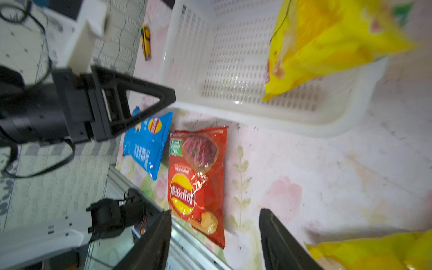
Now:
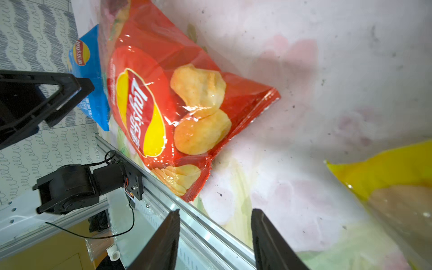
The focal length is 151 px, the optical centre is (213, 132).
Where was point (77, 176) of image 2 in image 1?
[114, 209]
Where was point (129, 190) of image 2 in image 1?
[143, 227]
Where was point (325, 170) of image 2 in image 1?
[302, 244]
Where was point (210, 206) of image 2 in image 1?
[230, 256]
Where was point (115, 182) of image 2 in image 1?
[136, 218]
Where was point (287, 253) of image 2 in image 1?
on the gripper
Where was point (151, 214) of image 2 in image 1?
hidden
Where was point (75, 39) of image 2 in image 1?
hidden
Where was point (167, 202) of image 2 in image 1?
[186, 246]
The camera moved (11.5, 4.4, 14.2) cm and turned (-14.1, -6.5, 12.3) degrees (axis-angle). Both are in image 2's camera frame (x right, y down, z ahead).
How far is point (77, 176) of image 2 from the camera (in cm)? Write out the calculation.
In image 1: (114, 209)
Lens distortion: small, but non-square pixels can throw off triangulation
Depth by eye ≈ 32.7 cm
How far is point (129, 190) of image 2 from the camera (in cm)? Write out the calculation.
In image 1: (143, 227)
Lens distortion: small, but non-square pixels can throw off triangulation
Depth by eye ≈ 40.2 cm
